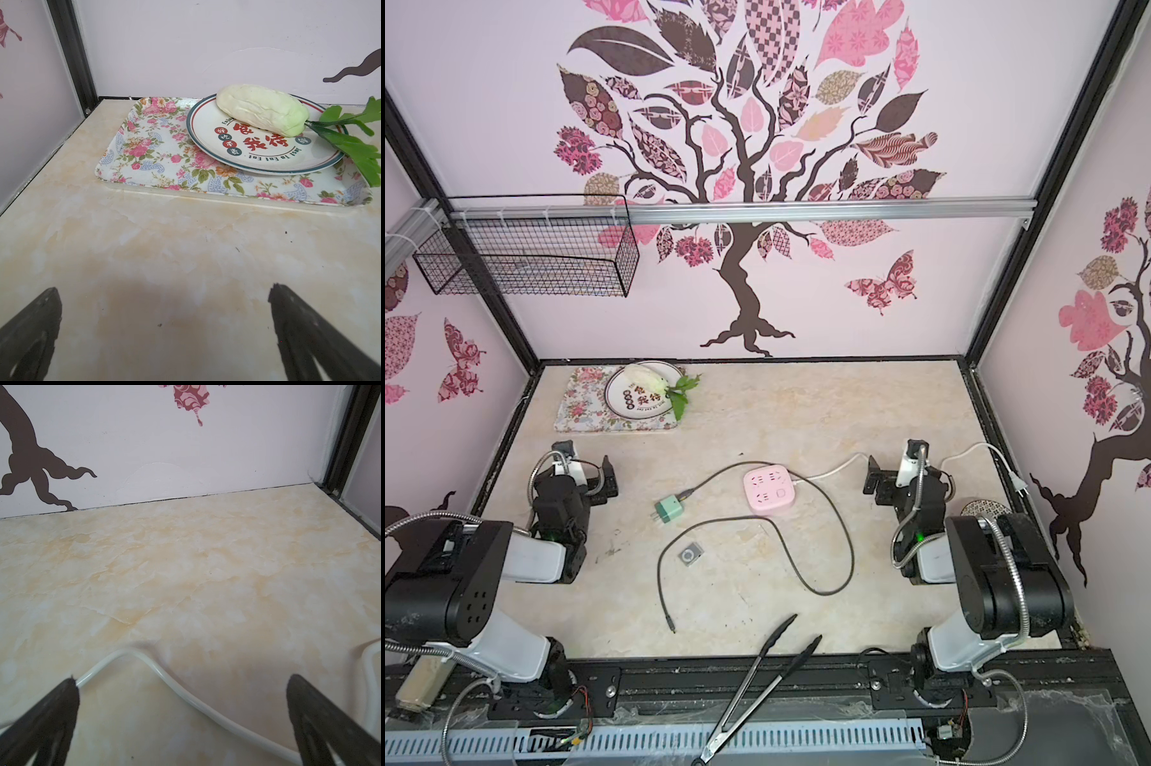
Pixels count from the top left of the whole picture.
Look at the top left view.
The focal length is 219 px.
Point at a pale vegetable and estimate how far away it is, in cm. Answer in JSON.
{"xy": [260, 108], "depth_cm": 28.8}
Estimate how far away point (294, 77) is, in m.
0.39
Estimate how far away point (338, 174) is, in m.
0.25
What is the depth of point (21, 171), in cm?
35.7
